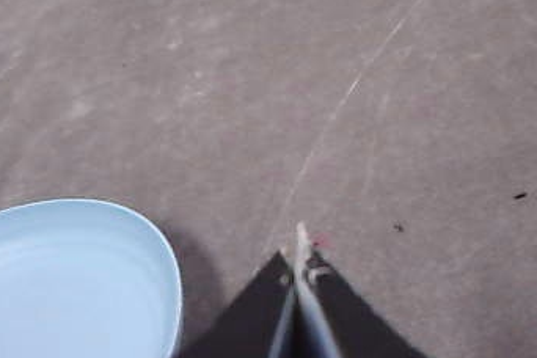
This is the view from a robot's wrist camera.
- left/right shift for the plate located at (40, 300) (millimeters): left by 117
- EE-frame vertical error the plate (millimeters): down by 117
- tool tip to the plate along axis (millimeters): 158
